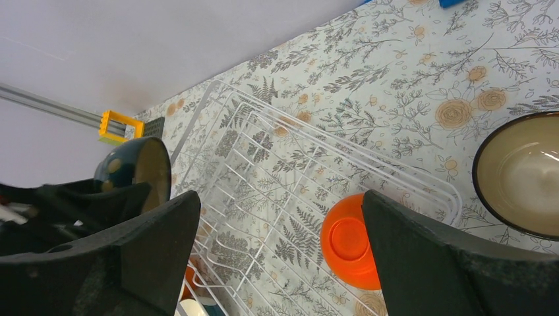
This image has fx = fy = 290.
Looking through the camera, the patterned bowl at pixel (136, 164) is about 333 millimetres away.
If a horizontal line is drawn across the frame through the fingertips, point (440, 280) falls below it.
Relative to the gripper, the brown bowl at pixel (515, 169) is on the right.
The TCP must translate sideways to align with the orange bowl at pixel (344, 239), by 69 millimetres to the right.
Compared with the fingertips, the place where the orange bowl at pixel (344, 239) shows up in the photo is lower.
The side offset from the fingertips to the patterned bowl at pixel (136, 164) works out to 170 millimetres to the left.
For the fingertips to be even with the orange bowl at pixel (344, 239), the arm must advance 52 millimetres.
